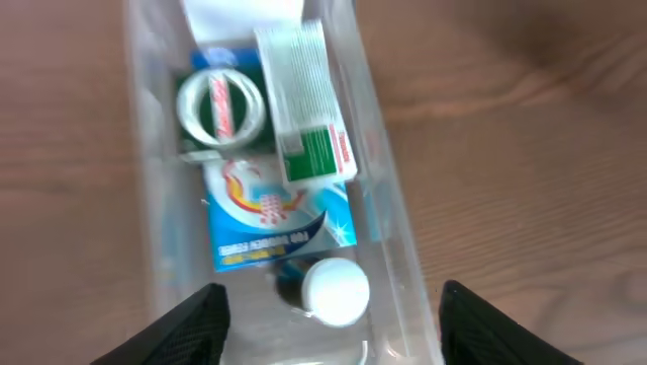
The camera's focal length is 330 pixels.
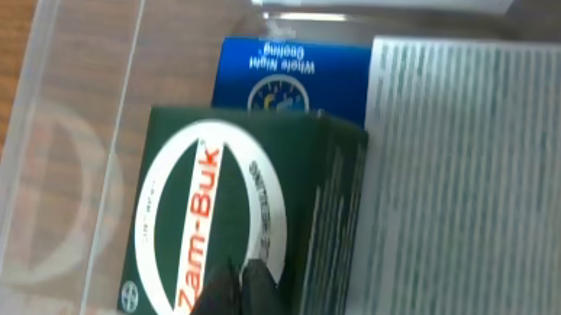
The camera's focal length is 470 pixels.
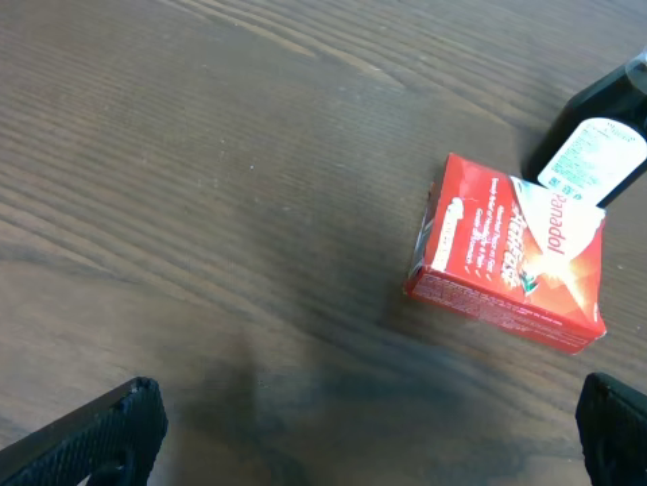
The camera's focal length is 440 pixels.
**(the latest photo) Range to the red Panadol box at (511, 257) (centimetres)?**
19.0 cm

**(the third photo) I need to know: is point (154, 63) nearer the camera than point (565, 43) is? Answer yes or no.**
yes

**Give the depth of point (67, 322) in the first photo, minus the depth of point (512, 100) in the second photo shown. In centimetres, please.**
11.2 cm

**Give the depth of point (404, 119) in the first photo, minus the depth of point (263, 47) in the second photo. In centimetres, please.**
14.9 cm

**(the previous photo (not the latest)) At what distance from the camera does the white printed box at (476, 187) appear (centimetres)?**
12.2 cm

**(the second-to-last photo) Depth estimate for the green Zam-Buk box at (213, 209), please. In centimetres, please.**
12.5 cm

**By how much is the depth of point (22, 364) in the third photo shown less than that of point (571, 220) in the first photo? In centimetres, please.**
13.2 cm

